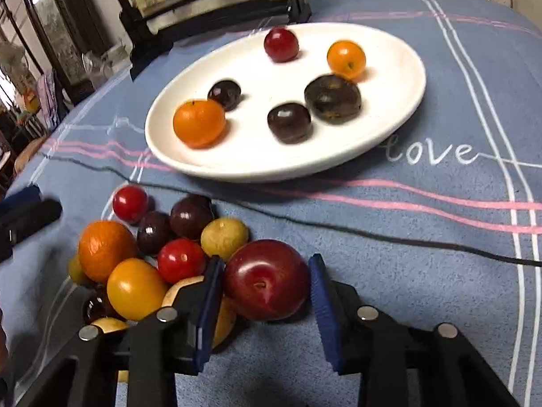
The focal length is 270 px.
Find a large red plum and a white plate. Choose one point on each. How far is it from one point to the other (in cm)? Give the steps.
Large red plum: pixel (267, 279), depth ≈ 11.0 cm
White plate: pixel (405, 111), depth ≈ 14.8 cm
Gap in the image plane ≈ 12.1 cm
Depth gap = 14.8 - 11.0 = 3.8 cm
Total distance = √(gap in the image plane² + depth gap²) = √(12.1² + 3.8²) = 12.7 cm
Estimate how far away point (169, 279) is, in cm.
14.1
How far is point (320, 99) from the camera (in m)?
0.19
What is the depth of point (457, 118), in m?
0.17
